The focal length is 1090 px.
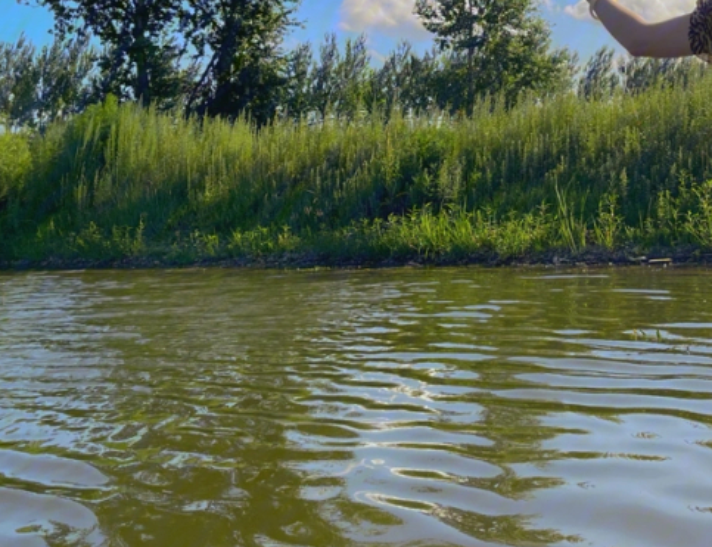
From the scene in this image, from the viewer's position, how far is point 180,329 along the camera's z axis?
770 centimetres

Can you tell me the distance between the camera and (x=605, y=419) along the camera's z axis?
14.6 feet

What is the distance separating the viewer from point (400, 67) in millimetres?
32849

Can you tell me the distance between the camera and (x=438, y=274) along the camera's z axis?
1093 cm

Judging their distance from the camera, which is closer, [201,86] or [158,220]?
[158,220]

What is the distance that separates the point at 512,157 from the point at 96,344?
26.3ft

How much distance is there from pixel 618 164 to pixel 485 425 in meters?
9.10

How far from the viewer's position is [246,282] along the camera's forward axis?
1114 centimetres

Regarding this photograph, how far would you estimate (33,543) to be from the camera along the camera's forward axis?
3316mm

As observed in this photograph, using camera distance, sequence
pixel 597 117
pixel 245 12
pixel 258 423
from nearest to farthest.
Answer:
1. pixel 258 423
2. pixel 597 117
3. pixel 245 12

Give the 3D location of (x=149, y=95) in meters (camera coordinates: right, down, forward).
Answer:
(-5.10, -4.44, 27.15)

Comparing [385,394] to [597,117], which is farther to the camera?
[597,117]

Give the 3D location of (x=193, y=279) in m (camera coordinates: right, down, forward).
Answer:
(-1.72, 0.05, 11.84)

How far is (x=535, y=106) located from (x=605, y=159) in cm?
182

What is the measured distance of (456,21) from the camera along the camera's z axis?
101 feet

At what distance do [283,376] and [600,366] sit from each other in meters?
1.62

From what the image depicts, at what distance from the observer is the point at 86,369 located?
6.22 m

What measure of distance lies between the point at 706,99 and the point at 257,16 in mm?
16772

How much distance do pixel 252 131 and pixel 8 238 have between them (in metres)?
3.95

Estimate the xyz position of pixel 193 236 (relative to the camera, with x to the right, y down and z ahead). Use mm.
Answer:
(-2180, -513, 14928)

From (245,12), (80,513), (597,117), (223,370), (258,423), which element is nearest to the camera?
(80,513)

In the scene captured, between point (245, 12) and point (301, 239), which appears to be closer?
point (301, 239)

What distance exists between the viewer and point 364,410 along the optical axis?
483 cm
